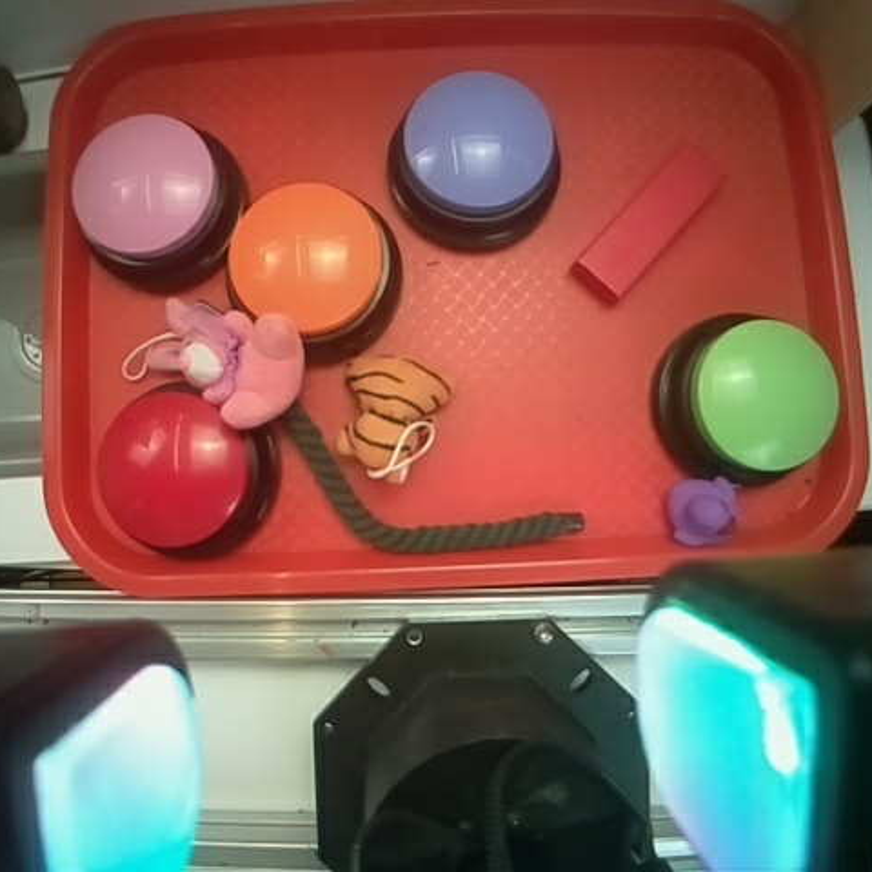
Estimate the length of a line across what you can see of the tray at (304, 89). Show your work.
Real size ≈ 41.9 cm
Edge pixels: (44, 313), (848, 275)
Size in the image = sqrt((848 - 44)^2 + (313 - 275)^2) = 805 px
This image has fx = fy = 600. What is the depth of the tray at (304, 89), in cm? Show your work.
Distance from the camera = focal length * real size / size in the image = 600 * 41.9 / 805 = 31.2 cm
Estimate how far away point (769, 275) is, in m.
0.310
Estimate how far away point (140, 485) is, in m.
0.279
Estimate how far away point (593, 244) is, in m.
0.301
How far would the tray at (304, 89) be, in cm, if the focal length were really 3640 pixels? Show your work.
Distance from the camera = focal length * real size / size in the image = 3640 * 41.9 / 805 = 189.5 cm
